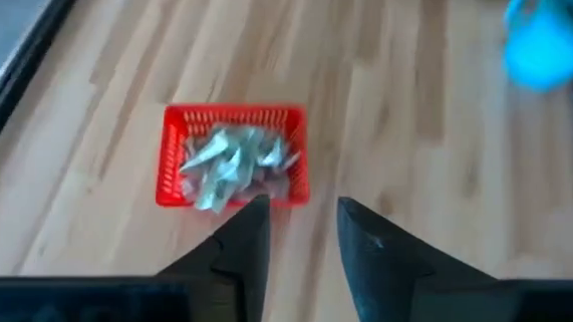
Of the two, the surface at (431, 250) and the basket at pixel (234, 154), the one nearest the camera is the surface at (431, 250).
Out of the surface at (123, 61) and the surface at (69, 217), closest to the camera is the surface at (69, 217).
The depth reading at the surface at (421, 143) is 16.4 inches.
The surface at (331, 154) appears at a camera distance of 15.8 inches.
